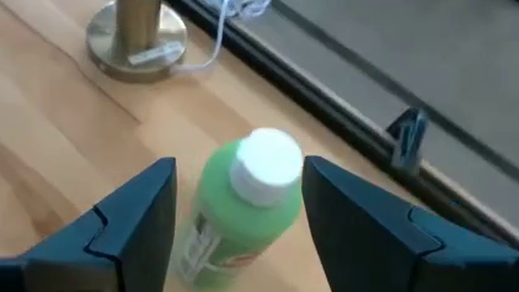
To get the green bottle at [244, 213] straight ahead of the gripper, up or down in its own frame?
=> down
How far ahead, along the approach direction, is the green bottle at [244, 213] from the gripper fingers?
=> roughly 2.1 in
